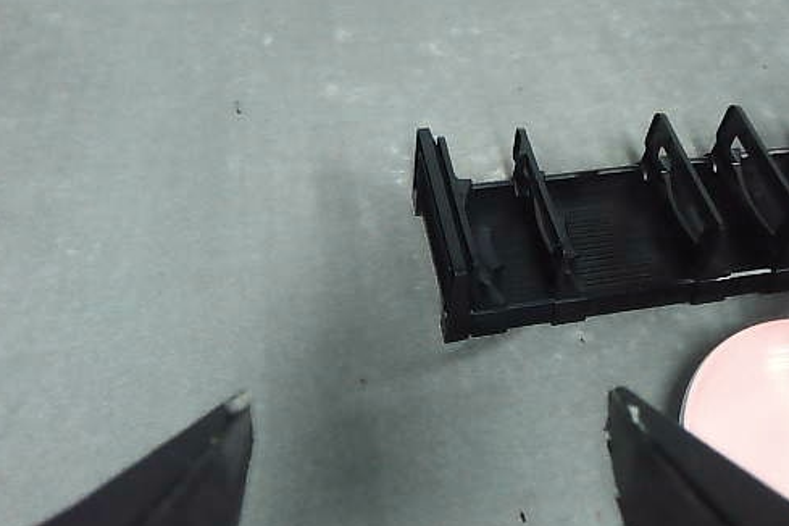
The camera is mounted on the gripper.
How far away from the fingertips is the black rack at x=672, y=228? Tell me briefly.
Answer: 42.9 cm away.
